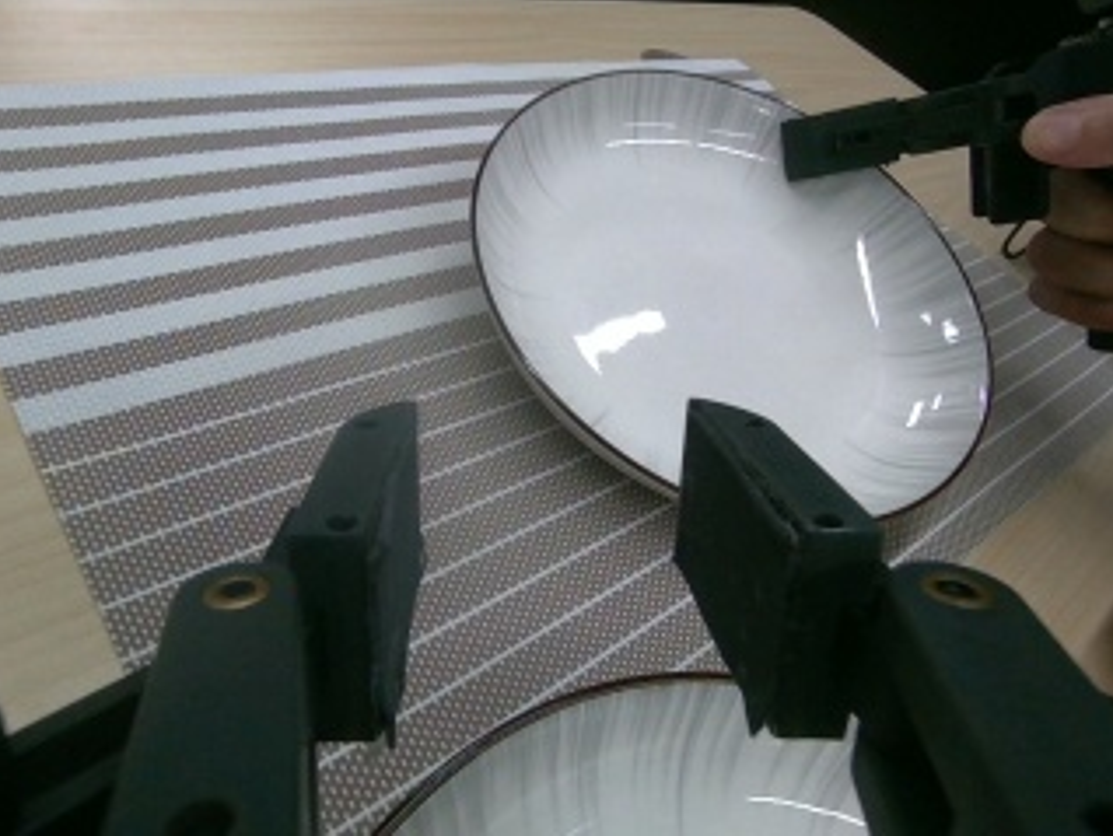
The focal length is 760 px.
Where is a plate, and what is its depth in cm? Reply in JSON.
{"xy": [694, 278], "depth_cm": 28.6}
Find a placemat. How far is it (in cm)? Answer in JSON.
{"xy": [204, 229], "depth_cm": 24.5}
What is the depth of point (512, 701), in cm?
17.6
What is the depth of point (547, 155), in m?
0.272
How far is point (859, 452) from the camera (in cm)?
25.3
